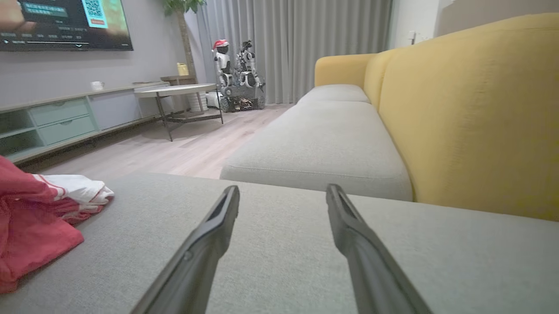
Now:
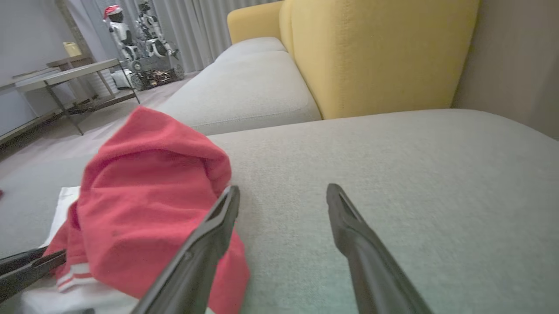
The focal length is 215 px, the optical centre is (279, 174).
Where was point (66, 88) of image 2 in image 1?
[170, 100]
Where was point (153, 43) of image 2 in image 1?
[246, 75]
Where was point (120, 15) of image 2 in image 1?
[226, 48]
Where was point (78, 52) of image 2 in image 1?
[186, 73]
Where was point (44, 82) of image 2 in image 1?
[156, 93]
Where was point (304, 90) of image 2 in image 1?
[396, 155]
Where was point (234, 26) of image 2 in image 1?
[321, 71]
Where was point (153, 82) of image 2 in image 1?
[238, 107]
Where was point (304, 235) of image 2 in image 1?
out of view
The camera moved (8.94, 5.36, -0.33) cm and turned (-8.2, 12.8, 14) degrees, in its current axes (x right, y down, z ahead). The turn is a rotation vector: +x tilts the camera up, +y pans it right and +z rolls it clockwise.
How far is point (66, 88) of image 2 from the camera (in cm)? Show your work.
Match in image 1: (170, 100)
Lens distortion: too large to triangulate
Depth ≈ 220.1 cm
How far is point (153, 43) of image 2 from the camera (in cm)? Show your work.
Match in image 1: (246, 75)
Lens distortion: small
Without the rotation = (246, 75) rotated by (8.2, -12.8, -14) degrees = (158, 45)
Parallax in x = 158 - 153 = 5 px, too small to triangulate
Depth ≈ 279.9 cm
